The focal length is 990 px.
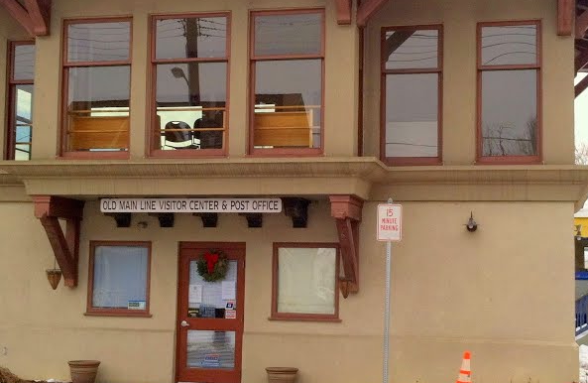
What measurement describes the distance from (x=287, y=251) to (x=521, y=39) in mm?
4945

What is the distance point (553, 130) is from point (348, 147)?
3182 mm

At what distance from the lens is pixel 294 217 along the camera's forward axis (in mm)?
15395

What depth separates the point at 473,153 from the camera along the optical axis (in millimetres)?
15233

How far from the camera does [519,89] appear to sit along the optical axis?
603 inches

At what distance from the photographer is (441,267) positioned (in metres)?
15.2

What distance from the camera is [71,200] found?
16.2 metres

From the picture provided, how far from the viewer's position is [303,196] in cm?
1507

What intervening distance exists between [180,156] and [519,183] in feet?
17.0

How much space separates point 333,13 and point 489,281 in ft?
15.4

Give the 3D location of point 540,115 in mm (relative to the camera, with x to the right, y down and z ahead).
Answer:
(3758, -1158, 15070)

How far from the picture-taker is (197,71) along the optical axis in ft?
51.1

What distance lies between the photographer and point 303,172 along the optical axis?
14.5m

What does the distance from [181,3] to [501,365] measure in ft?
24.4

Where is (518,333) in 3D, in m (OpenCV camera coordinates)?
(3.34, 2.12, 14.90)

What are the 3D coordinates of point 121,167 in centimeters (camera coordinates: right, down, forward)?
(-266, -37, 1512)

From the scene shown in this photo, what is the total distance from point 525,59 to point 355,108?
286 centimetres

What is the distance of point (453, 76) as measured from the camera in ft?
50.4
